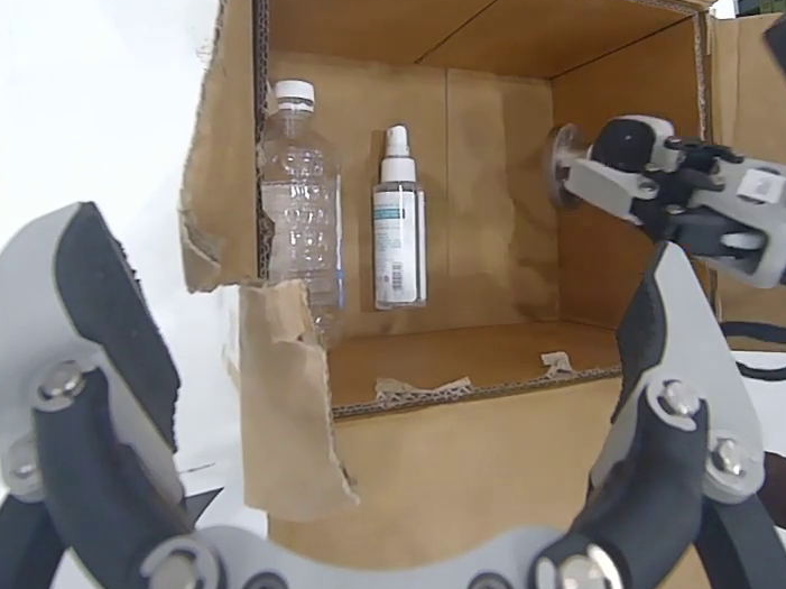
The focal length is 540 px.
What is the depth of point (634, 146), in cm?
32.6
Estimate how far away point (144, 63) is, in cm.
37.2
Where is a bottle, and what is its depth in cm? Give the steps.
Pixel: (400, 242)
Edge pixels: (395, 126), (402, 306)
Size in the image = √((402 - 395)² + (306 - 126)²) = 180 px
Physical size ≈ 13.8 cm
Depth = focal length × physical size / size in the image = 540 × 13.8 / 180 = 41.4 cm
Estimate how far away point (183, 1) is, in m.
0.384
